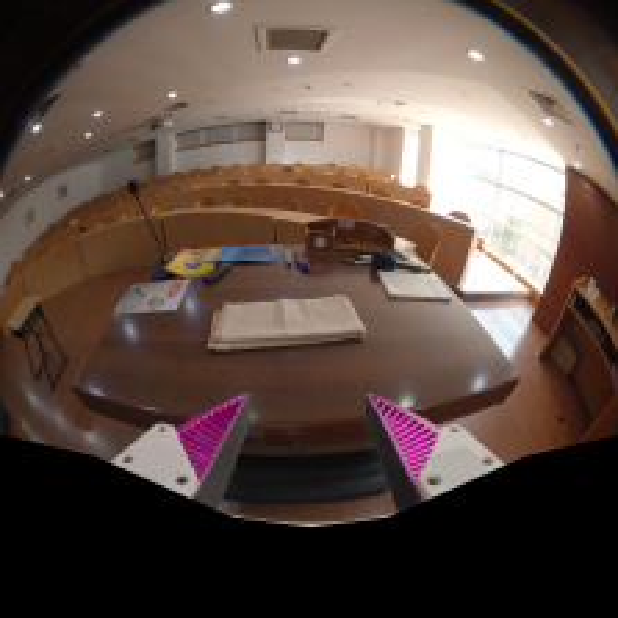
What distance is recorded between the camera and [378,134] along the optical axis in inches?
225.45

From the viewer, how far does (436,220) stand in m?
2.46

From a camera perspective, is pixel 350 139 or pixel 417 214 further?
pixel 350 139

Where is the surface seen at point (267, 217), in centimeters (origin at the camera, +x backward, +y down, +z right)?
(-223.1, -89.2, -40.7)

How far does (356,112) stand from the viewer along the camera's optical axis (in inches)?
161.17

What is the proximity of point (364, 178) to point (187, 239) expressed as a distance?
360.4 cm

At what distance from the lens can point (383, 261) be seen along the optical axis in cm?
91.9

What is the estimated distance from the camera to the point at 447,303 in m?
0.75

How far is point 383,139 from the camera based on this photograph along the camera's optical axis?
19.122 ft

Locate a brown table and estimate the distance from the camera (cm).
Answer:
(167,372), 46.8 cm

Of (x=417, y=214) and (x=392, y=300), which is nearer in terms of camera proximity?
(x=392, y=300)

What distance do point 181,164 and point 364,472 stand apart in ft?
27.04

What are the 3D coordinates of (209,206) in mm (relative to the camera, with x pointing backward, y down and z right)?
(-3224, -1550, -1515)

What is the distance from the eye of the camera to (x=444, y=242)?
2.52 meters

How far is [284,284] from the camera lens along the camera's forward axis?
0.81m

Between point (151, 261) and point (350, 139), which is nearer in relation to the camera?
point (151, 261)

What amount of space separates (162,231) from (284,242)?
5.829ft

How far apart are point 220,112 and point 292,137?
259.6 cm
